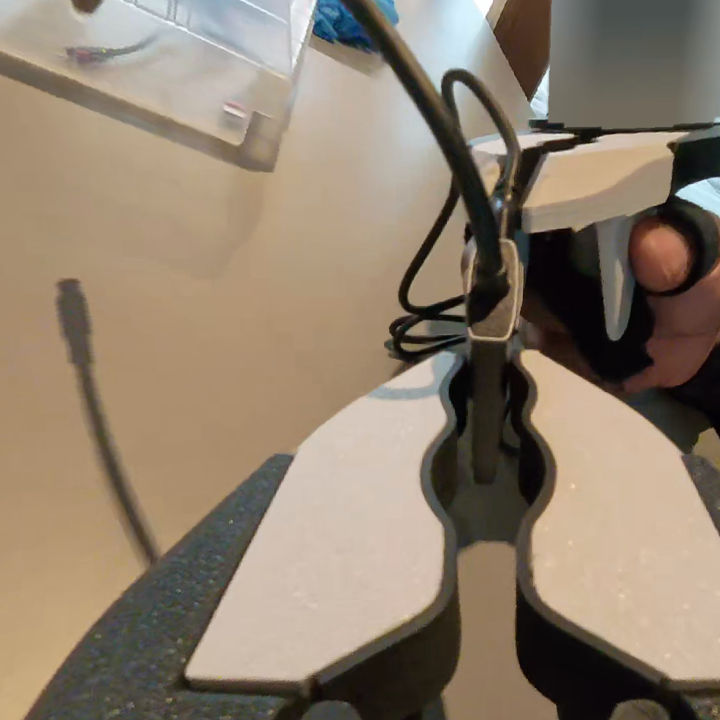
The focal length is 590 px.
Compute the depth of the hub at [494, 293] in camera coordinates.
About 11.4 cm.
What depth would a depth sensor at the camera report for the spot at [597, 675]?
Roughly 5.9 cm.
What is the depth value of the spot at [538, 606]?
6.5 cm from the camera.
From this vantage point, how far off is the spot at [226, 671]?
Around 6.5 cm.
